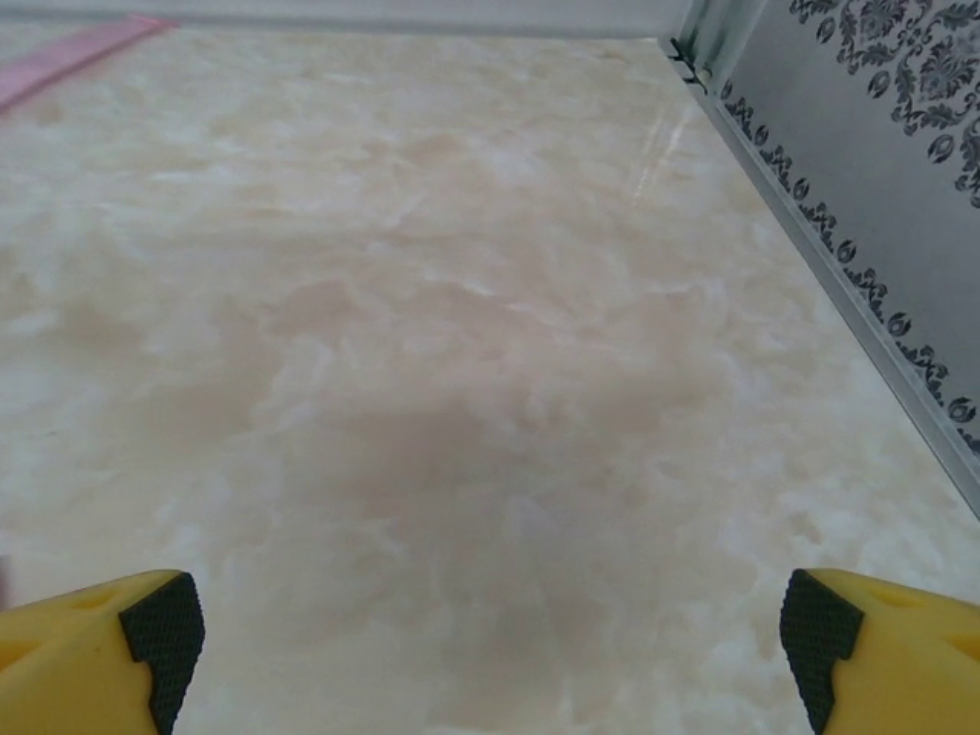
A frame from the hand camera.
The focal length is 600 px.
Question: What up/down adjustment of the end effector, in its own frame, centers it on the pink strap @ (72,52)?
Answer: 0.089 m up

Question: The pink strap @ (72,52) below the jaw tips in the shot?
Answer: No

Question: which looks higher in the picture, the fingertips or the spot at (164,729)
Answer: The fingertips

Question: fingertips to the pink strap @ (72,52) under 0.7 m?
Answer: Yes

